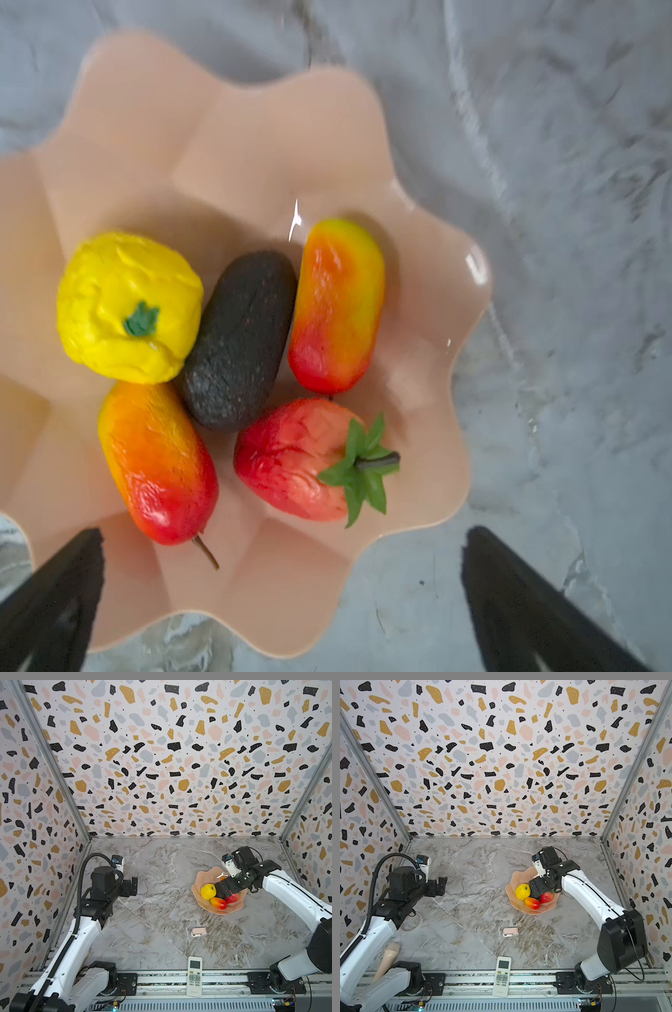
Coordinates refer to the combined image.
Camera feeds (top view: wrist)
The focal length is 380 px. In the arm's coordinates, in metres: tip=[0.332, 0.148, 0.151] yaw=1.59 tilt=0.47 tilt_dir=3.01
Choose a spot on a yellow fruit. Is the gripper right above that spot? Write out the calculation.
Yellow fruit: pixel (128, 308)
Where the gripper would land: (269, 448)
Error right in the image: about -0.056 m
Error up in the image: about 0.059 m
Image right, in the arm's axes = (cos(yaw), sin(yaw)) = (cos(1.59), sin(1.59)) = (-0.019, 1.000)
Image up, in the arm's axes = (-sin(yaw), cos(yaw)) = (-1.000, -0.019)
Move = error right * image right + error up * image up = -0.056 * (-0.019, 1.000) + 0.059 * (-1.000, -0.019) = (-0.058, -0.057) m
Target = tip + move = (0.332, 0.148) + (-0.058, -0.057) = (0.274, 0.091) m
Length of the move = sqrt((-0.058)^2 + (-0.057)^2) = 0.081 m
Lined up (within 0.02 m)? 0.081 >= 0.02, so no
